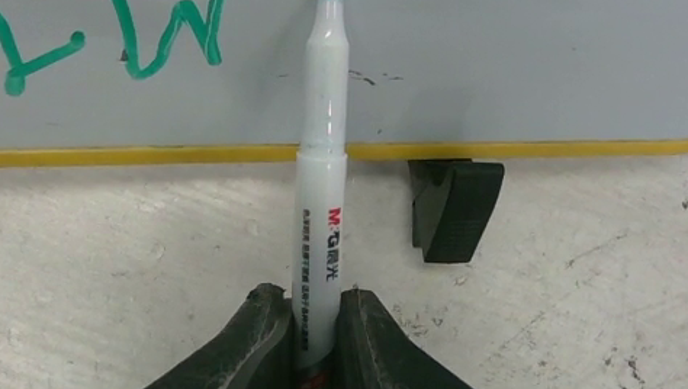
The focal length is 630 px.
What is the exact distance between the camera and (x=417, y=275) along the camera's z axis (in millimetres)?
181

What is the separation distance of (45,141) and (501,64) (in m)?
0.101

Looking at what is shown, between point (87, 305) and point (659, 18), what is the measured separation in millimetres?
151

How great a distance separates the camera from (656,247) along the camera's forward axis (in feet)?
0.649

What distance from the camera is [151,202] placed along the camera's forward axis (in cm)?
16.7

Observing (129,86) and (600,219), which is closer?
(129,86)

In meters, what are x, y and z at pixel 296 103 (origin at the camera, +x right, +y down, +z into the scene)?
(-0.010, -0.020, 0.140)

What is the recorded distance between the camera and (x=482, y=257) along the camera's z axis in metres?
0.186

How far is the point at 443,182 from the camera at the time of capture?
152mm

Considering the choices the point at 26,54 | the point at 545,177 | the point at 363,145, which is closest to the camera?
the point at 26,54

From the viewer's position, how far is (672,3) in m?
0.130

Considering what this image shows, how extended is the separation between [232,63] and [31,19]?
1.47 inches

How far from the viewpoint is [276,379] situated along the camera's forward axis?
9.7cm

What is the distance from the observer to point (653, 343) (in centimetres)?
19.6

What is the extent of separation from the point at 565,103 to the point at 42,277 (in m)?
0.138

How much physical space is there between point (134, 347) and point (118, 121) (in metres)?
0.063

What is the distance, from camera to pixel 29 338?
158 mm

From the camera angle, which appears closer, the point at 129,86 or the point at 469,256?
the point at 129,86

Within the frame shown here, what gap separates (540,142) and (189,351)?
0.353 ft

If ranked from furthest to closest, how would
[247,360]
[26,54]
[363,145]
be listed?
[363,145] → [26,54] → [247,360]

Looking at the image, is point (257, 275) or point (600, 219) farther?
point (600, 219)

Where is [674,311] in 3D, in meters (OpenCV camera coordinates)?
(0.104, 0.037, 0.198)

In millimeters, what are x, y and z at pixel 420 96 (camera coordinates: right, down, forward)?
(17, -22, 143)
